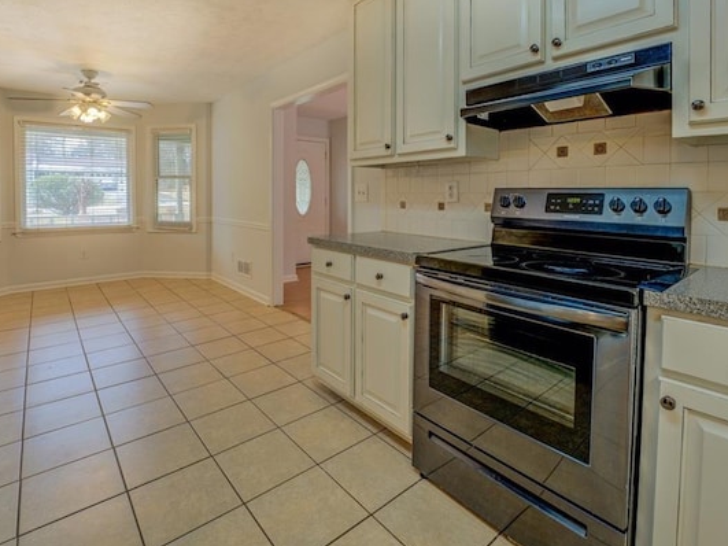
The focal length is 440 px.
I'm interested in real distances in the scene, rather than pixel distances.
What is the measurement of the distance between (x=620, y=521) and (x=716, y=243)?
0.98m

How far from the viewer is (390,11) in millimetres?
2271

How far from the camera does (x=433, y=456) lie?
1808 mm

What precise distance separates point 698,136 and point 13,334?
4.71 m

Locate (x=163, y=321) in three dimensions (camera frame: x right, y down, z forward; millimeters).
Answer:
(-1896, 460, 4059)

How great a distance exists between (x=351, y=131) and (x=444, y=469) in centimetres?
186

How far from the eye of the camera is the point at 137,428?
2187 mm

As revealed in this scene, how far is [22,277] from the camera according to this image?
5.21m

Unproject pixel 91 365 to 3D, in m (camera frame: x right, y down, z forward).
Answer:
(-1.93, 0.65, 3.00)

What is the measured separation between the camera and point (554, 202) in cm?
190

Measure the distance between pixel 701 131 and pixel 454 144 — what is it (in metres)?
0.90

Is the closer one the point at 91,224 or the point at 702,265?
the point at 702,265

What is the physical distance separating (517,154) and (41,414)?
2.81m

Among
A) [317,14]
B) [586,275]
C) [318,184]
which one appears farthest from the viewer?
[318,184]

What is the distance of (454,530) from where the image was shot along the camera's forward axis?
62.4 inches

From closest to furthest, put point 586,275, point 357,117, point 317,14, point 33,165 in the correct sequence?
point 586,275 → point 357,117 → point 317,14 → point 33,165

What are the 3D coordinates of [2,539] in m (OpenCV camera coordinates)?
(-1.25, 0.92, 1.44)

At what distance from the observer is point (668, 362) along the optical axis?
1.16 meters

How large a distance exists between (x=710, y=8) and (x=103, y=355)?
12.3ft

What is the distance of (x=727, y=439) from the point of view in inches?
42.9

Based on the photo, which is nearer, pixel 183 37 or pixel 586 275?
pixel 586 275

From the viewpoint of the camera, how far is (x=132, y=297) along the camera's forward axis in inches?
198
